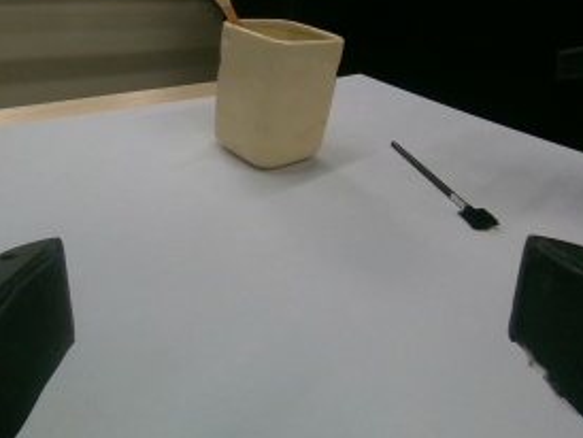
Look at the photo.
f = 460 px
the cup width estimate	10 cm
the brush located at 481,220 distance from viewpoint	37 cm
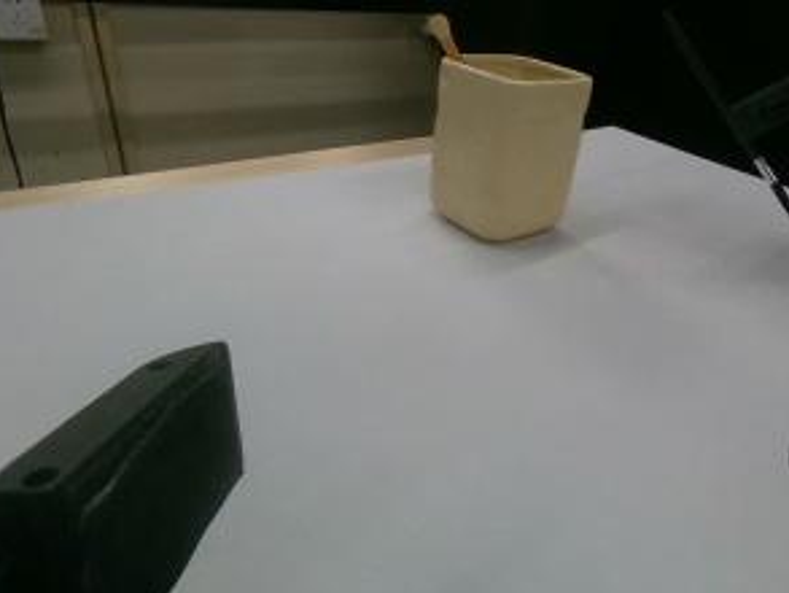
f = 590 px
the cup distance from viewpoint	35 cm
